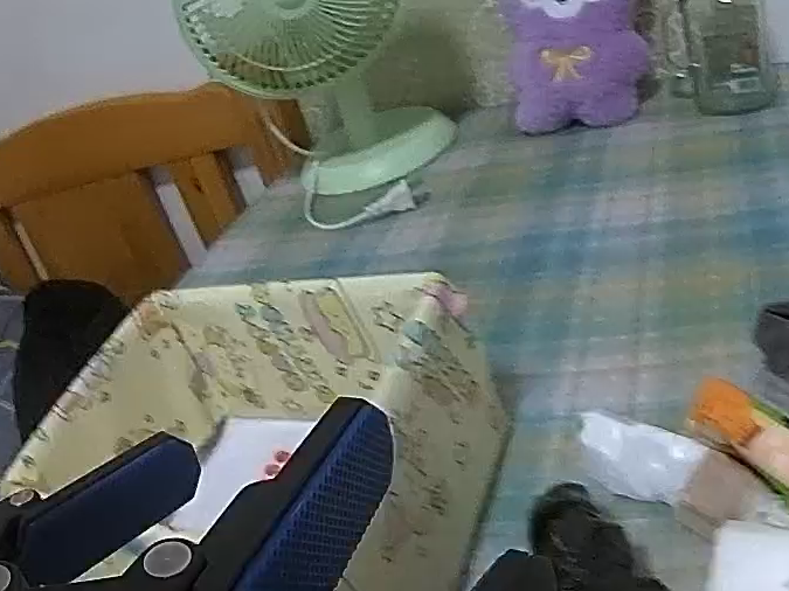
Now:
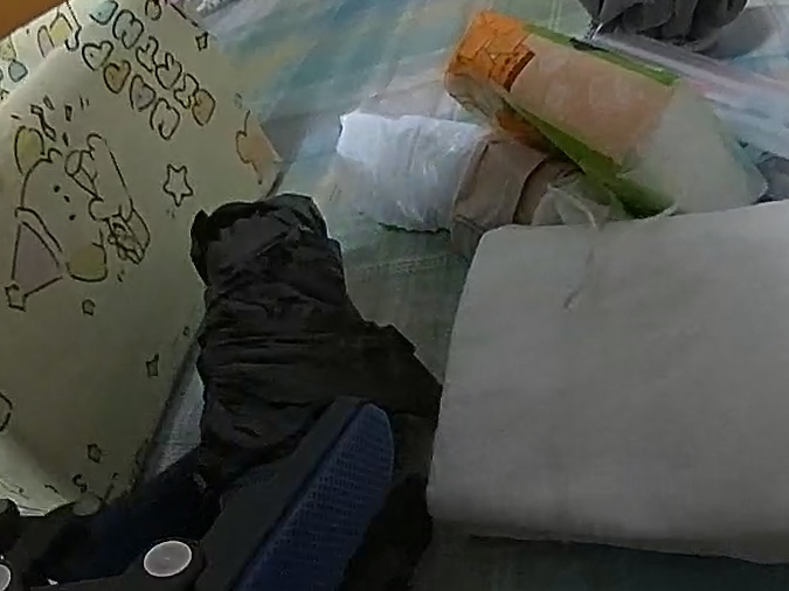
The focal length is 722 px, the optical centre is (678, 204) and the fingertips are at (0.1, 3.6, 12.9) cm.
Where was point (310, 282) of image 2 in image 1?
[619, 557]
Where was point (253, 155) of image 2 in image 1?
[496, 422]
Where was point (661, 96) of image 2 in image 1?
out of view
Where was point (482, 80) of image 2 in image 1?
[718, 431]
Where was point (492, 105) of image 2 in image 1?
[716, 441]
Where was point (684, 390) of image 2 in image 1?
out of view
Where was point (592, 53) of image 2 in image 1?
out of view
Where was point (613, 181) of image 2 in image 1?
out of view
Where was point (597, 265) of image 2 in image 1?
out of view
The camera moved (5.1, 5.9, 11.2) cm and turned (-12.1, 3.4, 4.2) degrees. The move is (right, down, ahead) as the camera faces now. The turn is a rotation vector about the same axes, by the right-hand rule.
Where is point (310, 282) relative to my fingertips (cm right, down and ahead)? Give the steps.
In image 1: (619, 557)
Lens distortion: too large to triangulate
Depth ≈ 14.0 cm
Right of the camera ≈ -7.9 cm
Down from the camera ≈ 1.7 cm
From the fingertips = (right, down, depth) − fingertips = (-7.9, 1.7, 14.0) − (0.1, 3.6, 12.9) = (-8.0, -1.9, 1.1) cm
Would closing now pinch that exact spot? no
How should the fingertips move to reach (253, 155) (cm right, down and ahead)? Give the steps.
In image 1: (496, 422)
Lens distortion: too large to triangulate
Depth ≈ 22.7 cm
Right of the camera ≈ -15.3 cm
Down from the camera ≈ -1.8 cm
From the fingertips = (right, down, depth) − fingertips = (-15.3, -1.8, 22.7) − (0.1, 3.6, 12.9) = (-15.4, -5.4, 9.8) cm
Would closing now pinch that exact spot? no
